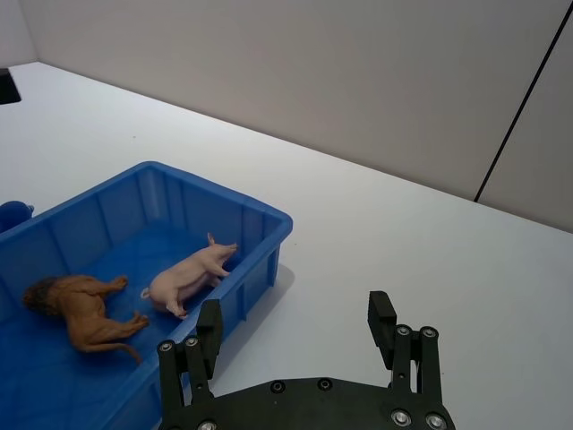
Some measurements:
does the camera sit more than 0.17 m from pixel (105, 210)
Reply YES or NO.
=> YES.
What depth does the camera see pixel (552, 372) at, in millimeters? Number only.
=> 292
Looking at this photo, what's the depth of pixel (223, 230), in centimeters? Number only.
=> 35.5
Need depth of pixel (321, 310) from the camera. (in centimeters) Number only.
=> 32.3
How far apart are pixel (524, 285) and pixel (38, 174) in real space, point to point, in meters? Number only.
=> 0.596
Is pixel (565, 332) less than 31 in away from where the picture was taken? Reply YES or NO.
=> YES.
